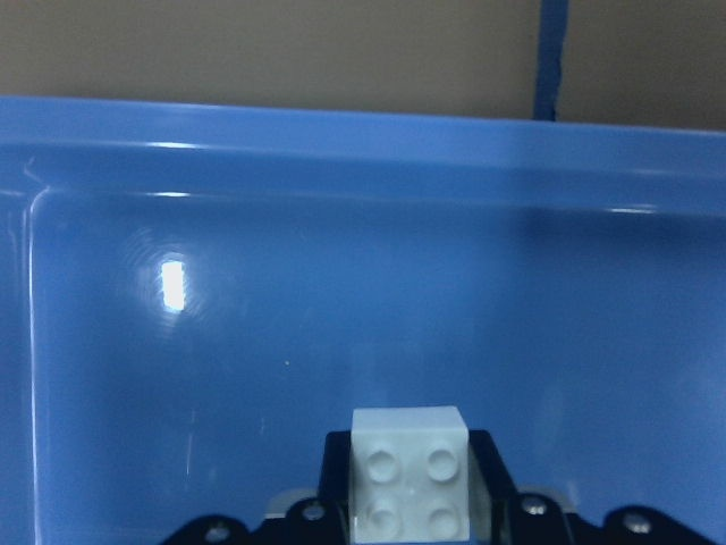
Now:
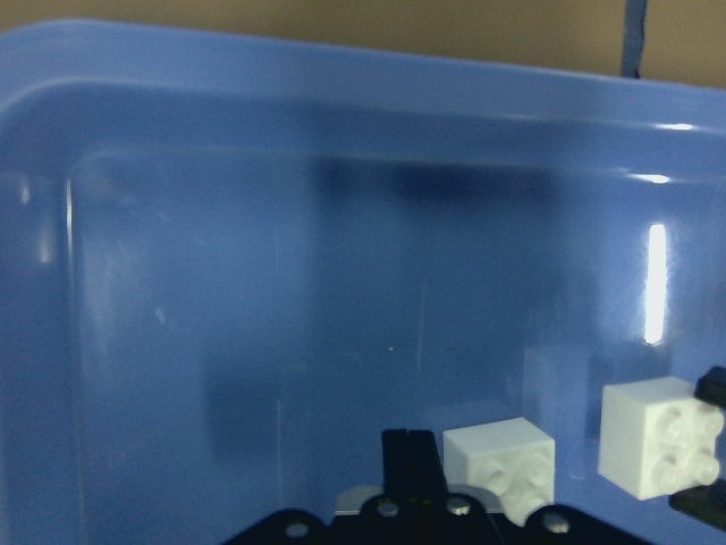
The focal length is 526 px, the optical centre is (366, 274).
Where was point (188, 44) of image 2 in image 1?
[76, 110]
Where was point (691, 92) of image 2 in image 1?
[565, 129]
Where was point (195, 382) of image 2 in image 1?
[117, 378]
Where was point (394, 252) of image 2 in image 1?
[291, 278]
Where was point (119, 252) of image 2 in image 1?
[60, 269]
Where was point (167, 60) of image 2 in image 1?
[61, 123]
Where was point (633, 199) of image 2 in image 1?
[550, 234]
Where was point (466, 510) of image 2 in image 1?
on the gripper
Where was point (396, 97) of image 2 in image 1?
[250, 144]
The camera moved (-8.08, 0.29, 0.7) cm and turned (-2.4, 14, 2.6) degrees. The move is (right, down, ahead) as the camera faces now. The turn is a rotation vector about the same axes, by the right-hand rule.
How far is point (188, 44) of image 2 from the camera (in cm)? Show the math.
Same point in image 1: (76, 110)
Lens distortion: small
Corrected for the turn = (76, 110) rotated by (2.4, -14, -2.6) degrees = (-139, 70)
Parallax in x = -139 - 188 = -327 px
Pixels from centre = -139 - 366 = -505 px
Depth = (focal length * move right - pixels from centre * move ahead) / parallax = (526 * (-8.08) - (-505) * 0.7) / (-327) = (-4250.08 - (-353.5)) / (-327) = -3896.58 / (-327) = 11.9 cm
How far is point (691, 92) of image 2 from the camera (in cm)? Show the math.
Same point in image 1: (565, 129)
Lens distortion: small
Corrected for the turn = (565, 129) rotated by (2.4, -14, -2.6) degrees = (423, 108)
Parallax in x = 423 - 691 = -268 px
Pixels from centre = 423 - 366 = 57 px
Depth = (focal length * move right - pixels from centre * move ahead) / parallax = (526 * (-8.08) - 57 * 0.7) / (-268) = (-4250.08 - 39.9) / (-268) = -4289.98 / (-268) = 16.0 cm
